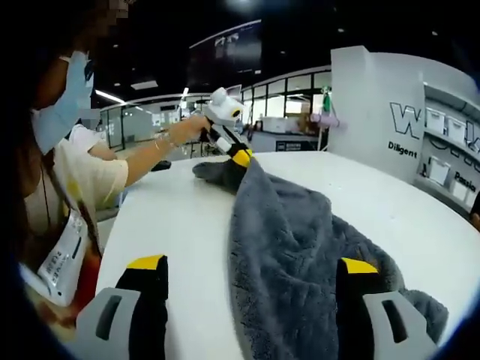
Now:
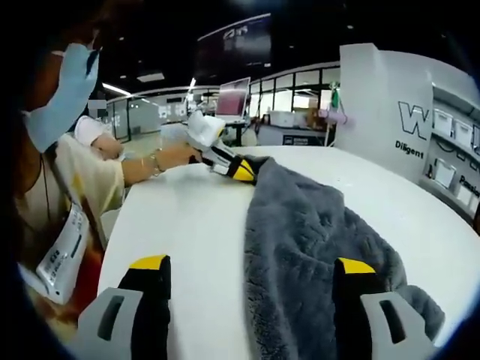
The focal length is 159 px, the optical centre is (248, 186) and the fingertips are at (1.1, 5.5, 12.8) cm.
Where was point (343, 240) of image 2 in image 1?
[334, 252]
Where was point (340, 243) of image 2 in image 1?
[331, 255]
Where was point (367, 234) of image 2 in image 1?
[358, 243]
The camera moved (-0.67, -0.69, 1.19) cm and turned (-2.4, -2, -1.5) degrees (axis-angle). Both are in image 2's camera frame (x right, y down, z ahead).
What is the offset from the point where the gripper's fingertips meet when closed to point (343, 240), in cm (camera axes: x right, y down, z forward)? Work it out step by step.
In image 1: (334, 252)
Lens distortion: too large to triangulate
Depth: about 19.9 cm
Right of the camera: about 14.4 cm
Down from the camera: about 8.1 cm
Offset = (right, down, depth) - fingertips = (14.4, 8.1, 19.9) - (1.1, 5.5, 12.8) = (13.3, 2.6, 7.1) cm
Between the fingers? no
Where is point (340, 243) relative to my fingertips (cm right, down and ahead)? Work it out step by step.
In image 1: (331, 255)
Lens distortion: too large to triangulate
Depth: about 19.5 cm
Right of the camera: about 13.6 cm
Down from the camera: about 8.3 cm
Offset = (right, down, depth) - fingertips = (13.6, 8.3, 19.5) - (1.1, 5.5, 12.8) = (12.5, 2.8, 6.7) cm
Between the fingers? no
